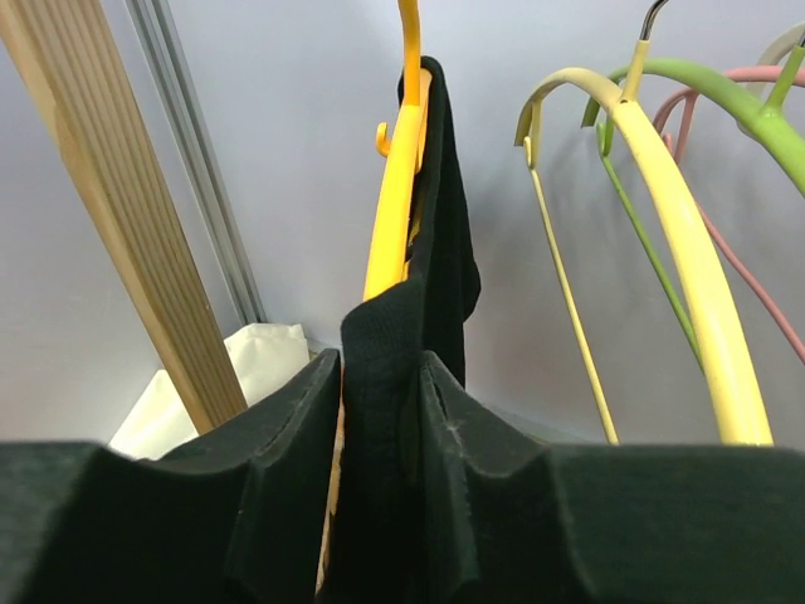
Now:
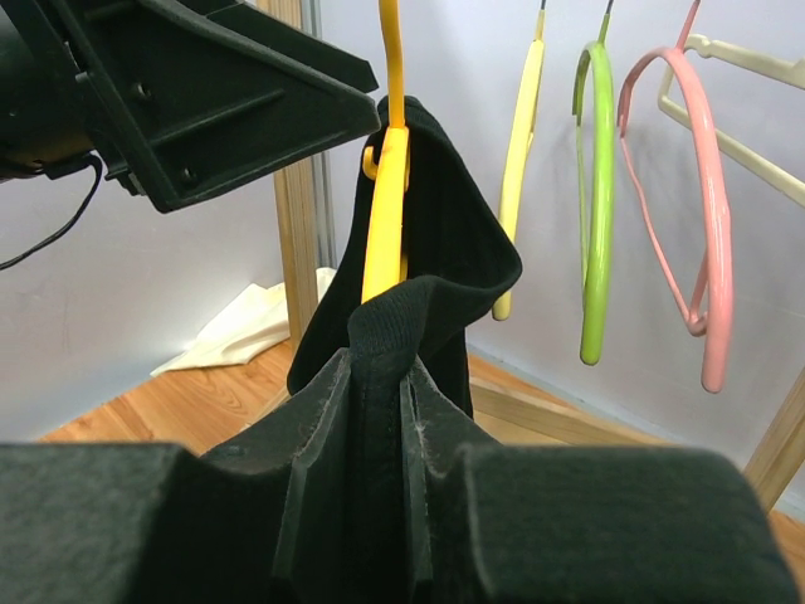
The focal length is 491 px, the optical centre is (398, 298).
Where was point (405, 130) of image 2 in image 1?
moved
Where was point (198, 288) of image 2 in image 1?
[83, 407]
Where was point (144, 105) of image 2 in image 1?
out of view
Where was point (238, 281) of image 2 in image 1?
[134, 375]
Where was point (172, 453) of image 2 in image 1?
on the gripper
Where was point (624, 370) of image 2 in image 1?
[655, 419]
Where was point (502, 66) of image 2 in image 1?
[462, 56]
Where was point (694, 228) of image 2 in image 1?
[760, 266]
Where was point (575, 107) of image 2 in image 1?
[588, 119]
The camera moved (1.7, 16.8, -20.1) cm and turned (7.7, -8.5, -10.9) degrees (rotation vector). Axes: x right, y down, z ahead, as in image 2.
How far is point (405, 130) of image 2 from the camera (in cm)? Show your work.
In image 1: it moved, so can't triangulate
Estimated depth ≈ 20.0 cm
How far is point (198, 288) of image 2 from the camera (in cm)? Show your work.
In image 1: (83, 407)
Lens distortion: small
Corrected for the turn = (83, 407) rotated by (-7.7, 8.5, 10.9) degrees = (150, 414)
Shift in y = 414 - 288 = 126 px
Pixels from centre = 414 - 298 = 116 px
Depth = (focal length · move down - pixels from centre · move ahead) / shift = (491 · 16.8 - 116 · (-20.1)) / 126 = (8248.8 - (-2331.6)) / 126 = 10580.4 / 126 = 84.0 cm
